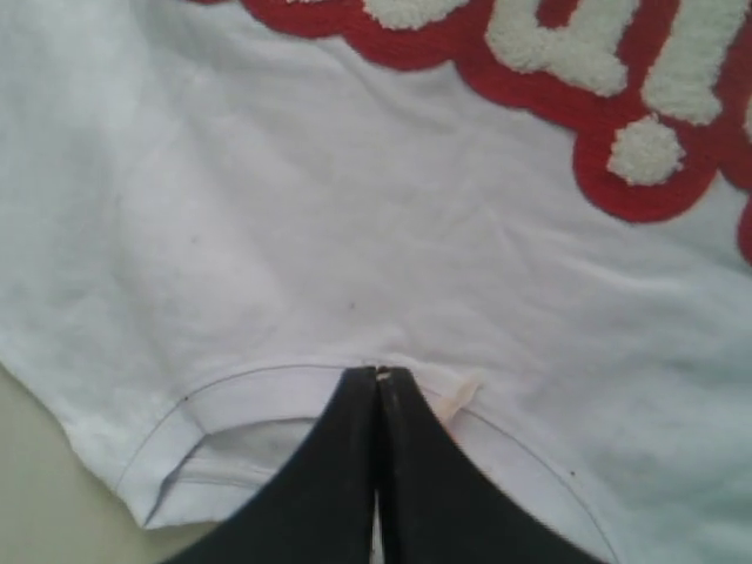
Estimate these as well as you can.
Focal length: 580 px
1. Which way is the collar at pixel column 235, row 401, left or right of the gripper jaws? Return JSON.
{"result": "left"}
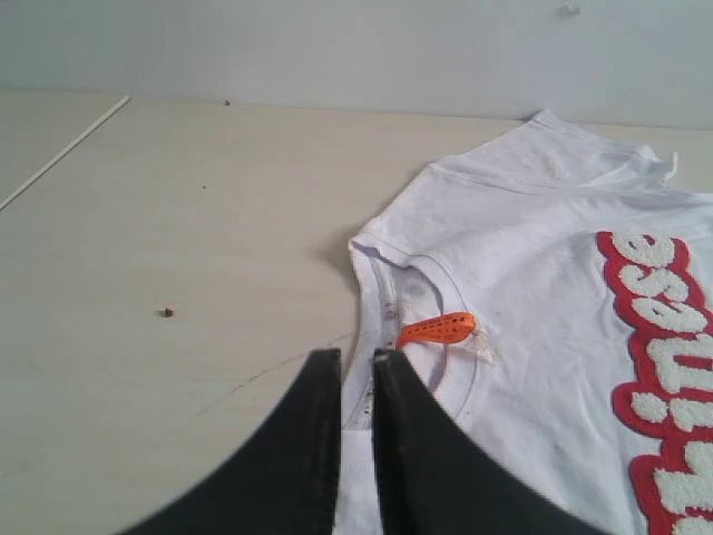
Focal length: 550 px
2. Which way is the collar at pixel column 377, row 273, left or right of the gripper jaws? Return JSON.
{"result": "right"}
